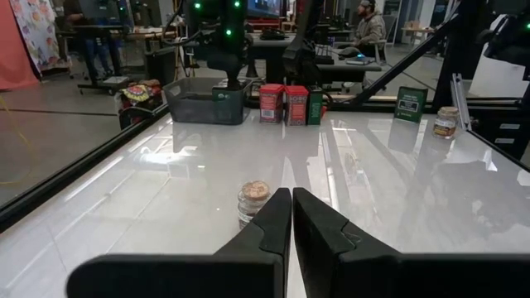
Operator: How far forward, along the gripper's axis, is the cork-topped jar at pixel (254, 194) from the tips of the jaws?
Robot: 15.3 centimetres.
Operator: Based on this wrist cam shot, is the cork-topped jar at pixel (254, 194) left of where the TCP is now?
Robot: Yes.
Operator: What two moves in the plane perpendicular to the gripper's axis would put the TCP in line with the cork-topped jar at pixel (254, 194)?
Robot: Left by 2.4 centimetres, down by 8.3 centimetres.
